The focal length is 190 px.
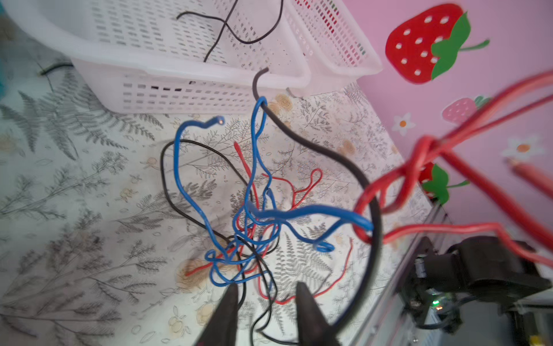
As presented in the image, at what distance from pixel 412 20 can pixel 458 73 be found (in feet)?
0.61

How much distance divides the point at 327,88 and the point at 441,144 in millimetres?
376

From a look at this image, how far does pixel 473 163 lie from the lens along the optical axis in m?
0.52

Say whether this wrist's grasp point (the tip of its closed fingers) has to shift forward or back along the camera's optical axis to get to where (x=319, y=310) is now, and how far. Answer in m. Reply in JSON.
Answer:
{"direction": "back", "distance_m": 0.025}

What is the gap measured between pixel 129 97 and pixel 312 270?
286mm

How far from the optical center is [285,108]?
378mm

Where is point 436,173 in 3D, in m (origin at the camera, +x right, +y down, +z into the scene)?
(0.507, -0.024, 0.581)

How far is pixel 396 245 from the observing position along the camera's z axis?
394 millimetres

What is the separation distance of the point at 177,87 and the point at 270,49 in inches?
6.52

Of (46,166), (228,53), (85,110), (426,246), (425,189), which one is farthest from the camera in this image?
(425,189)

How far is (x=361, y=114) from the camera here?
54.7 centimetres

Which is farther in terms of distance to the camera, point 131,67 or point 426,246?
point 426,246

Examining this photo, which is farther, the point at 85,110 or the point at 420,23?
the point at 420,23

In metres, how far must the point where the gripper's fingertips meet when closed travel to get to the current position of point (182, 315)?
0.14

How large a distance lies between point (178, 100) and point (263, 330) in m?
0.25

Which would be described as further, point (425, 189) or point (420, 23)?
point (425, 189)

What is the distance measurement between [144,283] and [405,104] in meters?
0.75

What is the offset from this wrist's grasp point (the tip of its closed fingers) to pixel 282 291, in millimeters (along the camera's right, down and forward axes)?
(18, 75, 145)

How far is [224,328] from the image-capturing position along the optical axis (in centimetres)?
6.9

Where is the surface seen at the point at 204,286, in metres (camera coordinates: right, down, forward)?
(-0.066, 0.100, 0.199)

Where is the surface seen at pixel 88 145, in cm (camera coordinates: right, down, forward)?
(-18.1, -3.4, 19.4)

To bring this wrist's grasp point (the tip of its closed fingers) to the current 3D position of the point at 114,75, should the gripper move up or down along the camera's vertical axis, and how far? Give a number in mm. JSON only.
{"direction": "up", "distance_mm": 130}

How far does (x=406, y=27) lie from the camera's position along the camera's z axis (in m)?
0.55

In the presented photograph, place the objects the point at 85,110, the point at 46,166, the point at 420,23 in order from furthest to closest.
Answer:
the point at 420,23 > the point at 85,110 > the point at 46,166

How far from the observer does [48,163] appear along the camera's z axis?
0.17 meters

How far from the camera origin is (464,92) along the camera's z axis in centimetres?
49.4

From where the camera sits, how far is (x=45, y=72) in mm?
198
